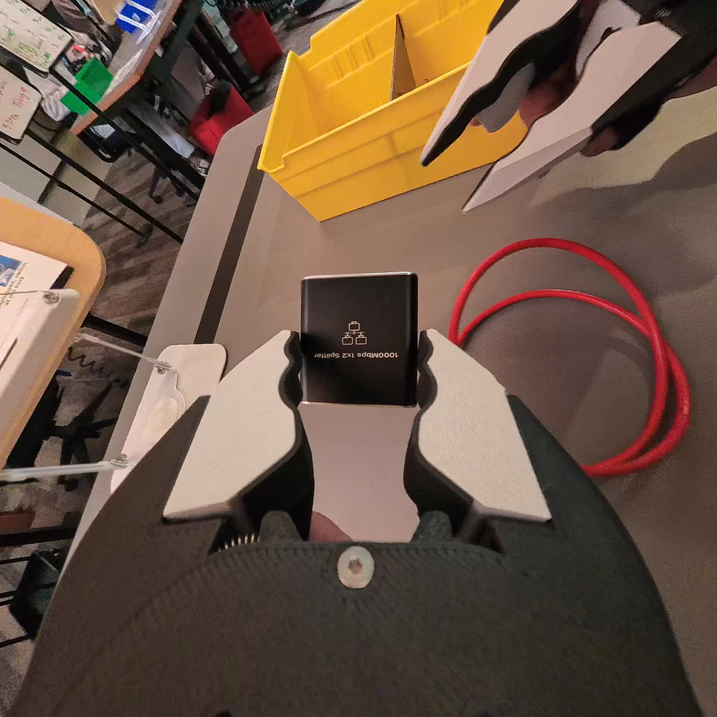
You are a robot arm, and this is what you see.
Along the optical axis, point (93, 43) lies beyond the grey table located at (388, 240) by 1.638m.
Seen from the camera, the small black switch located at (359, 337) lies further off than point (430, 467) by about 0.060m.
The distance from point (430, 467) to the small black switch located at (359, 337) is 0.071m.
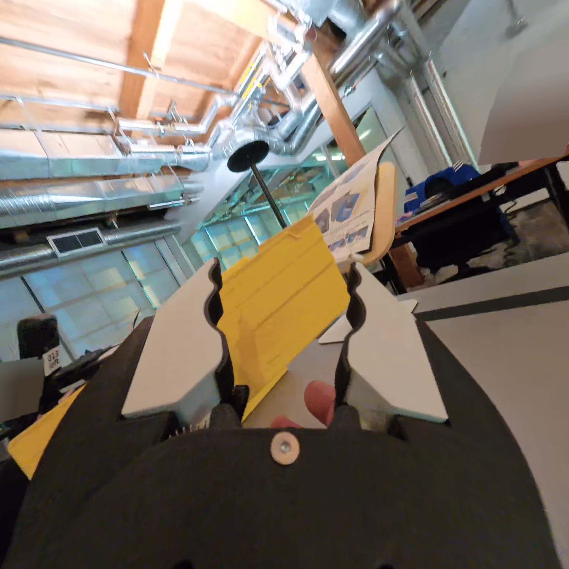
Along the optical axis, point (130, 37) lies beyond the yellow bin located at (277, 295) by 2.028m.
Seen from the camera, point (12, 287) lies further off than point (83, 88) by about 1.464m.
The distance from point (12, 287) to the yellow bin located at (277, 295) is 5.777m.
